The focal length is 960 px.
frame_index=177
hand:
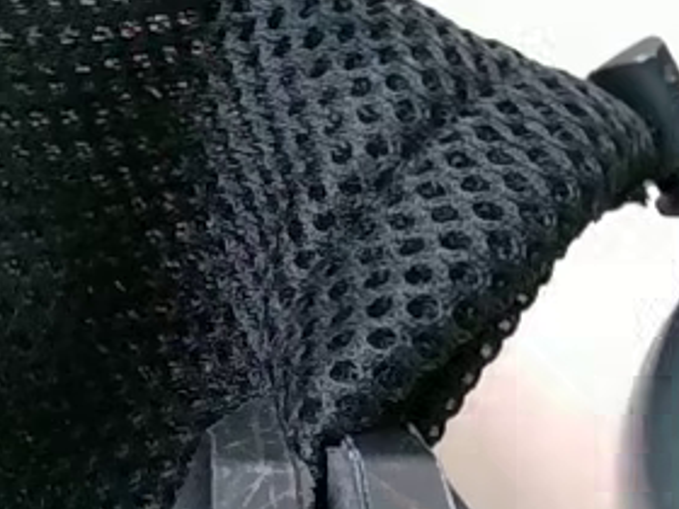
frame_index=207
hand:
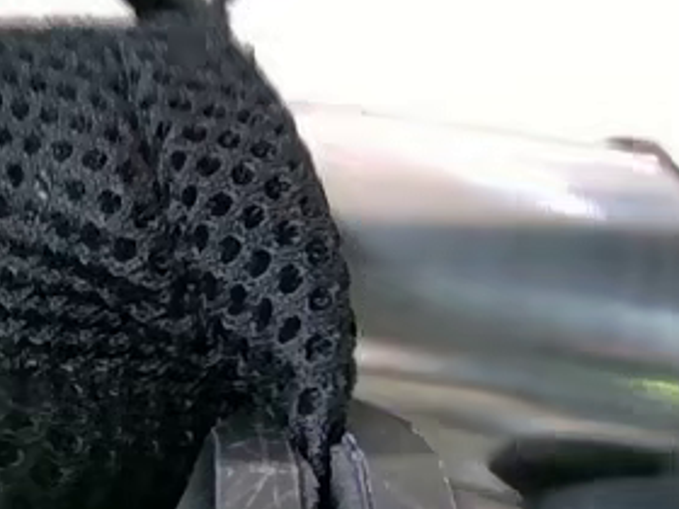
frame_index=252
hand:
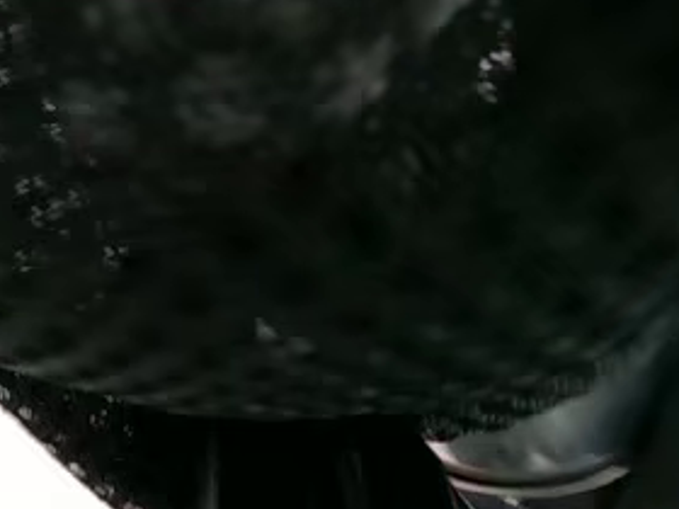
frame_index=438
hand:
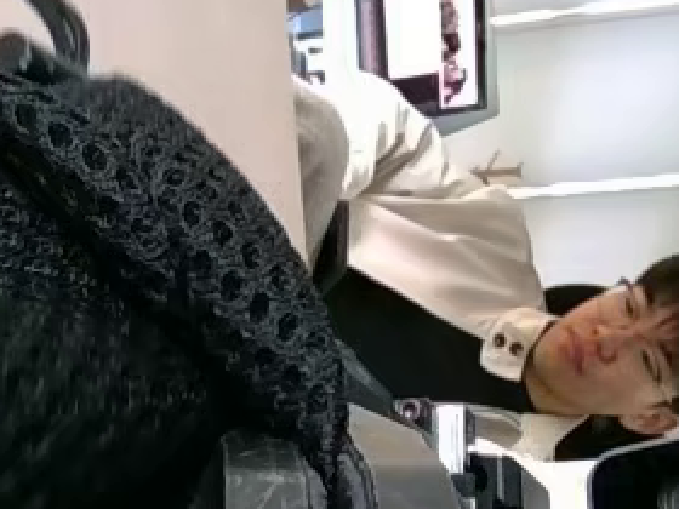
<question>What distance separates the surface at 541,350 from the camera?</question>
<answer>about 1035mm</answer>
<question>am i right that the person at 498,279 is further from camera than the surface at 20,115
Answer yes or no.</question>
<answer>yes</answer>
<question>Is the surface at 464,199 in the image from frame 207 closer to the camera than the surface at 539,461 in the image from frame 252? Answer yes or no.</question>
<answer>yes</answer>
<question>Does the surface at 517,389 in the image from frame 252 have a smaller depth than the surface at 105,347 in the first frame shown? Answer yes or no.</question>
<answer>yes</answer>
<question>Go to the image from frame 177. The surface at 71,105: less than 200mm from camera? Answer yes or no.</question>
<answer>yes</answer>
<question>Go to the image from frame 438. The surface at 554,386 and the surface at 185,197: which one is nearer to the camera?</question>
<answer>the surface at 185,197</answer>
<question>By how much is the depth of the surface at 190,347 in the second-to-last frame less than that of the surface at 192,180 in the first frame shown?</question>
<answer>41mm</answer>
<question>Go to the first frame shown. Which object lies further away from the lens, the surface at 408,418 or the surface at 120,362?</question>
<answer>the surface at 120,362</answer>
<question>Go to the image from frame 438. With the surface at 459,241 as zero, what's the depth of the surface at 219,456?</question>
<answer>about -1007mm</answer>
